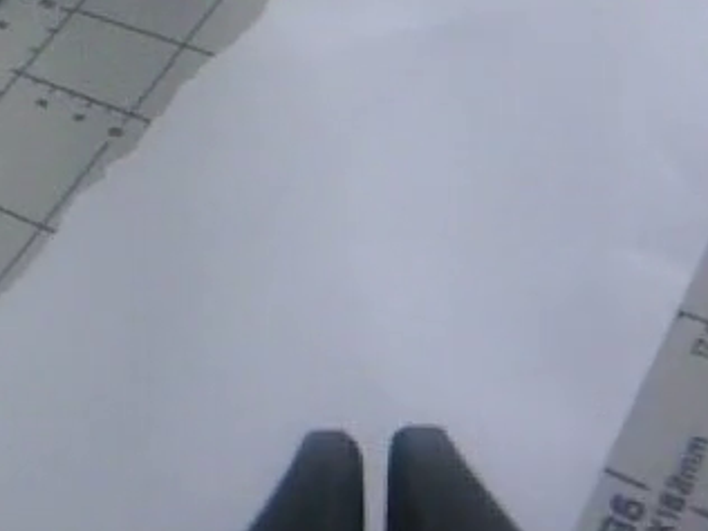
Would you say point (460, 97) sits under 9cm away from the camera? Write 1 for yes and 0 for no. 0
